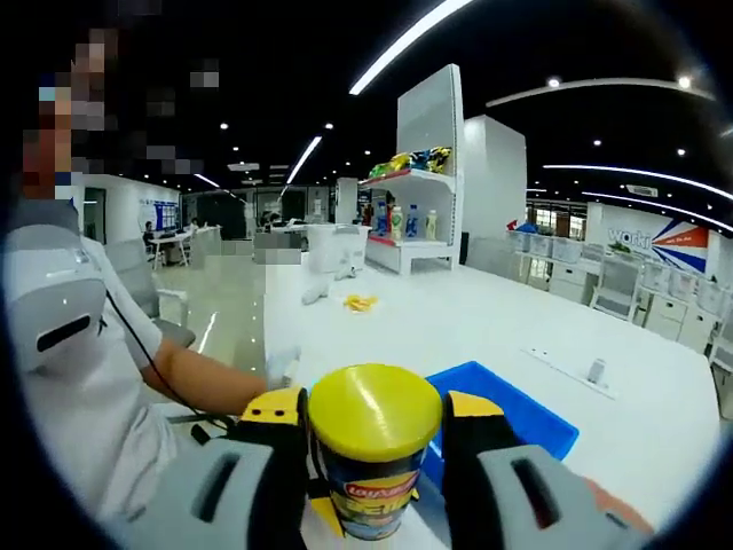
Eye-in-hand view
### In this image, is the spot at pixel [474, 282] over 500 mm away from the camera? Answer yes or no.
yes

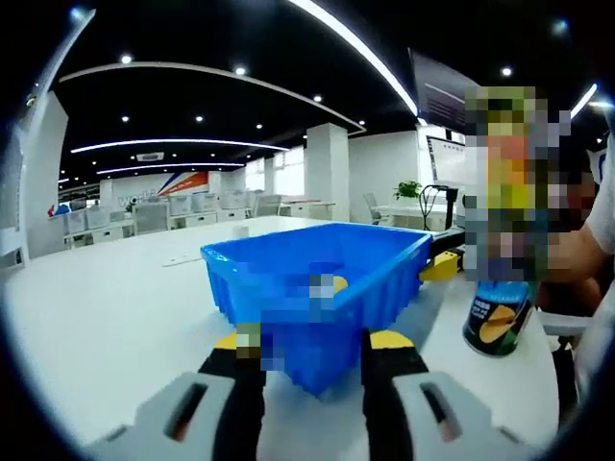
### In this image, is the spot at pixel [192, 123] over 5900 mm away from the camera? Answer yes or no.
no

